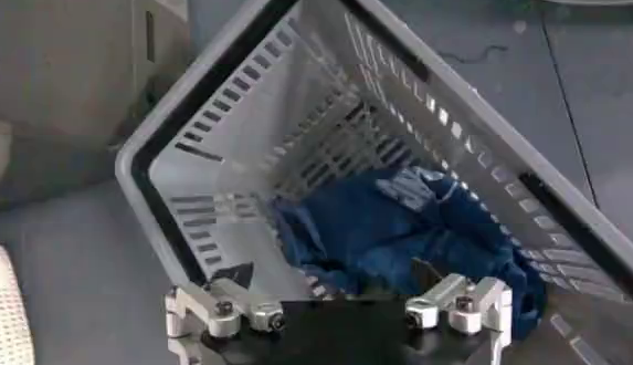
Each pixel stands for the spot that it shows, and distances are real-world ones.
As the crow flies, pixel (302, 139) to pixel (305, 38) is 23.6 cm.
Between pixel (305, 38) and pixel (441, 16), the lens is nearest to pixel (305, 38).
Along the camera's viewing axis, pixel (355, 187) is 65.0 cm out.
From the camera's viewpoint, the closer of pixel (489, 93) and pixel (302, 139) is pixel (489, 93).
Comparing pixel (425, 86) and pixel (323, 13), the more distant object is pixel (323, 13).
The distance from pixel (355, 187) to pixel (441, 16) is 34.9 cm.
